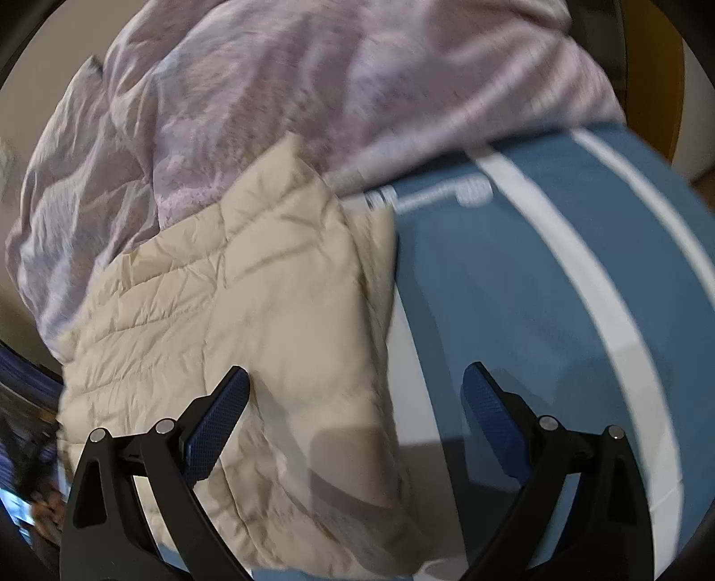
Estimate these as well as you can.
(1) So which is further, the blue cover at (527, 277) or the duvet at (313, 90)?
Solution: The duvet
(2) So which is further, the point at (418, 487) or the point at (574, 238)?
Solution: The point at (574, 238)
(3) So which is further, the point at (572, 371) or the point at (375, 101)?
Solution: The point at (375, 101)
